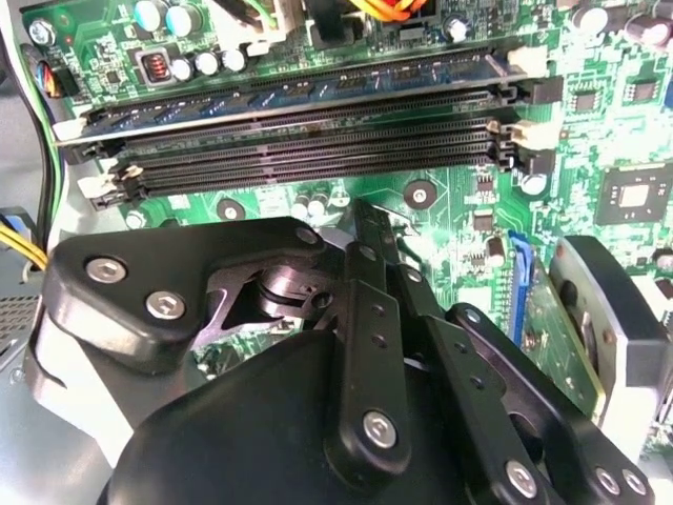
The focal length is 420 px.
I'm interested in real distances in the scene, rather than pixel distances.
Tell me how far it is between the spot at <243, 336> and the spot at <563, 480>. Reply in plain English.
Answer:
Straight-line distance, the spot at <243, 336> to the spot at <563, 480>: 16.2cm.
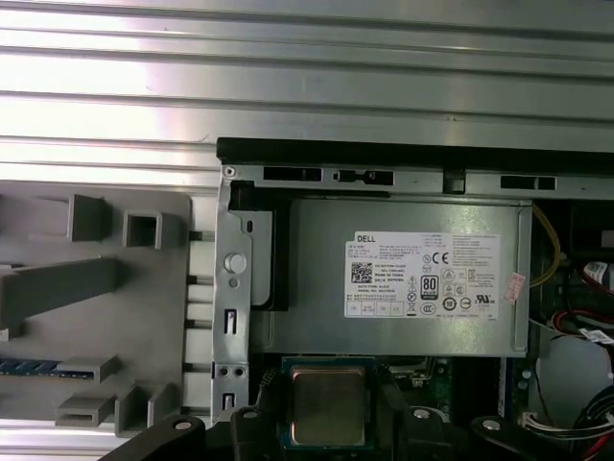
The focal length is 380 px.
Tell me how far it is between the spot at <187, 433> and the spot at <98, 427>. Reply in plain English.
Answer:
Straight-line distance, the spot at <187, 433> to the spot at <98, 427>: 31.5cm.
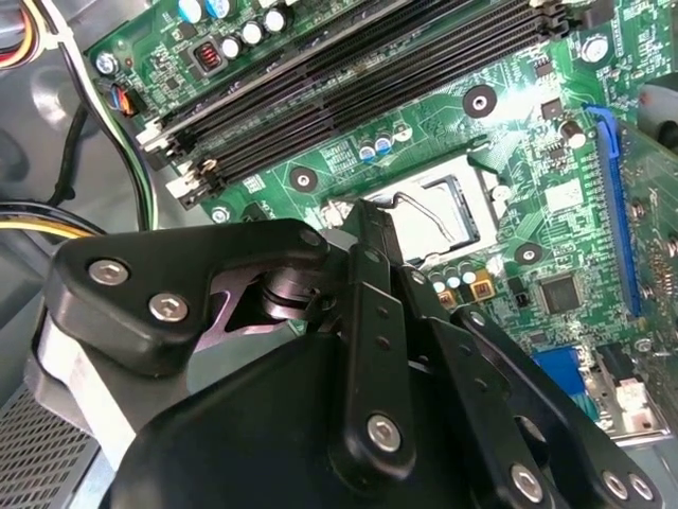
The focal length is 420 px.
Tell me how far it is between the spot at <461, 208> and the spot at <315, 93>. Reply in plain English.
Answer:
Straight-line distance, the spot at <461, 208> to the spot at <315, 93>: 7.7cm.
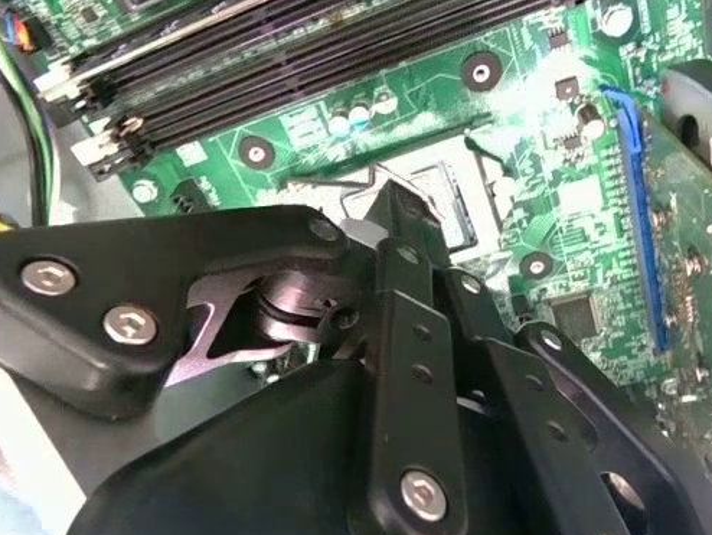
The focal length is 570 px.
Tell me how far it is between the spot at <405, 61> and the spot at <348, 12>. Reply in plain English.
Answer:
Straight-line distance, the spot at <405, 61> to the spot at <348, 12>: 2.2cm.
